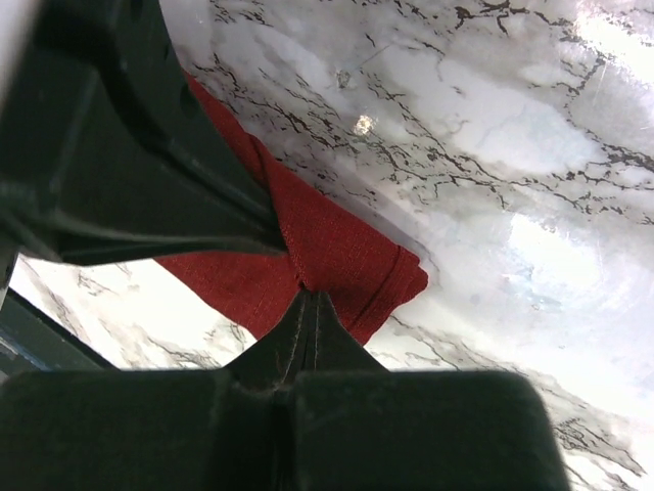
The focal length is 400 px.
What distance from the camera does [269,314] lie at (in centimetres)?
18.0

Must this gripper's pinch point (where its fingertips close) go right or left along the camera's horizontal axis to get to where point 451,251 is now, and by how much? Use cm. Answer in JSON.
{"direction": "right", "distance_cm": 5.4}

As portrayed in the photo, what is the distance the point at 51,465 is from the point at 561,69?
0.469 ft

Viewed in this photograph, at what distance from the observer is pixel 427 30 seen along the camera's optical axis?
125 millimetres

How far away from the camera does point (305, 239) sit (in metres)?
0.142

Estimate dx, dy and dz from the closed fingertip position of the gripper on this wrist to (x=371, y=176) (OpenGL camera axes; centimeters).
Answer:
(2.2, 4.7, -0.7)

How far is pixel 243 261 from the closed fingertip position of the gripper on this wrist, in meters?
0.044

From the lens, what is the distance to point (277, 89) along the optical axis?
0.153 meters

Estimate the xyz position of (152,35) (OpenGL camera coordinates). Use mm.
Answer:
(-33, 40, -75)

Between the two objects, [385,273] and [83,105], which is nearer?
[83,105]

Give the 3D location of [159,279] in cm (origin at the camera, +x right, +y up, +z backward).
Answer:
(-10.0, -1.9, -23.6)

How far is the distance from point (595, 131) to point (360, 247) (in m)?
0.083

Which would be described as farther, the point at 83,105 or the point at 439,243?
the point at 439,243

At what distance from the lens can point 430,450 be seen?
30 millimetres

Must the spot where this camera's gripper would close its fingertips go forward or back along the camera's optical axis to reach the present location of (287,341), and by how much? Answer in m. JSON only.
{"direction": "back", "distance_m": 0.053}

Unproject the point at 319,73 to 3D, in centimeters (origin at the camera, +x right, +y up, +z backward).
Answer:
(-0.4, 6.3, -14.4)

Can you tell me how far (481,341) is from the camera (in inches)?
6.77

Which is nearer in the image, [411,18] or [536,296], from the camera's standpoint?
[411,18]

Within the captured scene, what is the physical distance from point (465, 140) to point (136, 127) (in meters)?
0.103

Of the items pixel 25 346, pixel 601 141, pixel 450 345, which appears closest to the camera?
pixel 601 141

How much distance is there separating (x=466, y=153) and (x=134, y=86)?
0.107 metres

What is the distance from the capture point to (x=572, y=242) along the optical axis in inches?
5.48

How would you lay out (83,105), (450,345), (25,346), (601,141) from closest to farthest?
(83,105), (601,141), (450,345), (25,346)

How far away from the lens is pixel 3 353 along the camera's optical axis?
363mm

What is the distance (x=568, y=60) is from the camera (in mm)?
116

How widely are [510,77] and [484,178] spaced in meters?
0.033

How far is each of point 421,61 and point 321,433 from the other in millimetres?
128
